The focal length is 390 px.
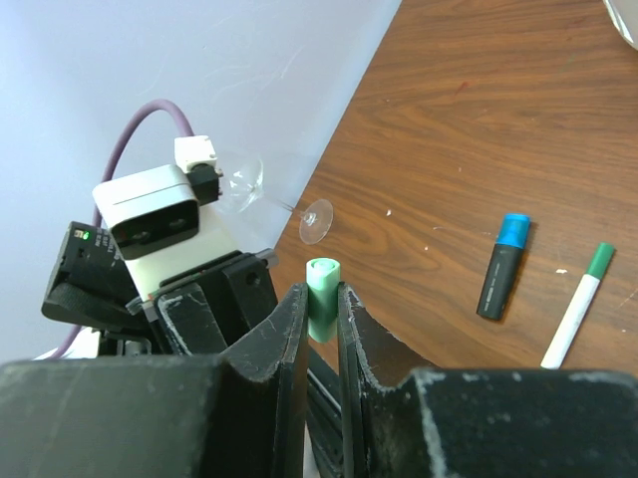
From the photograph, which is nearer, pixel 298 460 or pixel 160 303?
pixel 298 460

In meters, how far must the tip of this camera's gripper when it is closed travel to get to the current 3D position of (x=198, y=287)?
0.08

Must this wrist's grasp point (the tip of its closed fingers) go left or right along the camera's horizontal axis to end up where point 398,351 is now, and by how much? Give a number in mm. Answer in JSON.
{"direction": "right", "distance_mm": 17}

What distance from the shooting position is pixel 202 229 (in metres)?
0.22

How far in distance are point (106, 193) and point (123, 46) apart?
0.47m

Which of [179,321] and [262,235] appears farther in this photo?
[262,235]

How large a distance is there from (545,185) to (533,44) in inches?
7.45

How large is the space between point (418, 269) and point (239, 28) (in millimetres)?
455

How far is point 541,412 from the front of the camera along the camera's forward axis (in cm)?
3.1

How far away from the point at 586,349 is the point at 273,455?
0.34 m

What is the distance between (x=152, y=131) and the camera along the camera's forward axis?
0.58m

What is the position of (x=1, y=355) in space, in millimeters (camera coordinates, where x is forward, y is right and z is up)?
(584, -490, -166)

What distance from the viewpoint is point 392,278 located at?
489 millimetres

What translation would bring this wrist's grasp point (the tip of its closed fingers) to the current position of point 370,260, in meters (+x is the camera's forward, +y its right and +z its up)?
(0.380, 0.060, -0.003)

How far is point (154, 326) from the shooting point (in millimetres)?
212

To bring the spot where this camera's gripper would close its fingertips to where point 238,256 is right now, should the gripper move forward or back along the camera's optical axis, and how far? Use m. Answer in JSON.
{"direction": "forward", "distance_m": 0.075}

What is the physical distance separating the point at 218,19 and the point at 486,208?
0.47 meters

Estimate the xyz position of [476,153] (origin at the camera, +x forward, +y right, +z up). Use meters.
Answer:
(0.461, 0.176, 0.108)

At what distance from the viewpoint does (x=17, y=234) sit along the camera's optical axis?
0.54m

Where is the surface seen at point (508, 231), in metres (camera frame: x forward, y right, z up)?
(0.379, 0.177, 0.013)

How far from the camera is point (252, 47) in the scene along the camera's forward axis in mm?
616

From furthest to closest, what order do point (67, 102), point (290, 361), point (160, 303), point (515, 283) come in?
point (67, 102) > point (515, 283) > point (160, 303) > point (290, 361)

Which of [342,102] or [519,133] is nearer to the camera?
[519,133]

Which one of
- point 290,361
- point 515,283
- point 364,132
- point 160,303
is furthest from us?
point 364,132

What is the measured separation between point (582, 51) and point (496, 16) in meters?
0.15

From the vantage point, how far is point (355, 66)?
70.9 centimetres

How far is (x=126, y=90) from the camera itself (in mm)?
551
